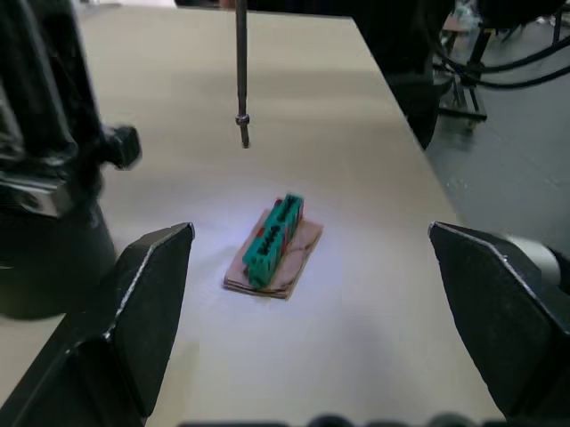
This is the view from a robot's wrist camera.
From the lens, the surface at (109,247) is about 13.9 cm away.
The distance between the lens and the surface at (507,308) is 6.8 cm.
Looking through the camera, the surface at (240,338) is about 12.7 cm away.
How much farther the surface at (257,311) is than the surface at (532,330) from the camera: 7.4 cm.
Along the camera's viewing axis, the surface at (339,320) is 13.3 cm out.
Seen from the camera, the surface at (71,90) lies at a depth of 9.2 cm.
